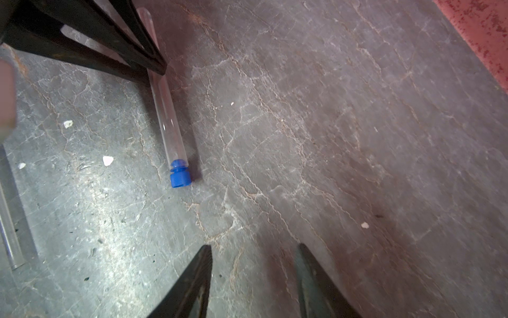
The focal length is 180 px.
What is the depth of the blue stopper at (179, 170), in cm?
14.7
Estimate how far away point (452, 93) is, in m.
0.228
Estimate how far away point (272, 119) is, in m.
0.186
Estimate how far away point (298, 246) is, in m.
0.156
